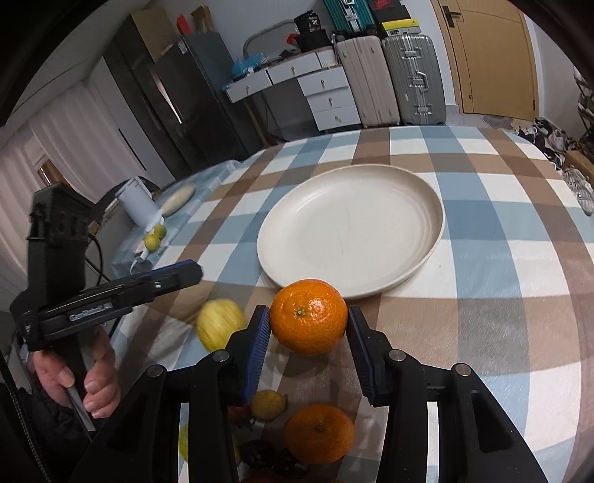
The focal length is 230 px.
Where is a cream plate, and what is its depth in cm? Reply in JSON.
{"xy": [357, 229], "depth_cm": 24.1}
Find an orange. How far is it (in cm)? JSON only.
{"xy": [308, 312], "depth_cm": 10.9}
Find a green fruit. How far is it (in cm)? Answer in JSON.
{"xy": [151, 240], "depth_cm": 60.6}
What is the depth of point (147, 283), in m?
0.133
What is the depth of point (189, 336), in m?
0.225
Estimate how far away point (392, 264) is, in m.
0.196
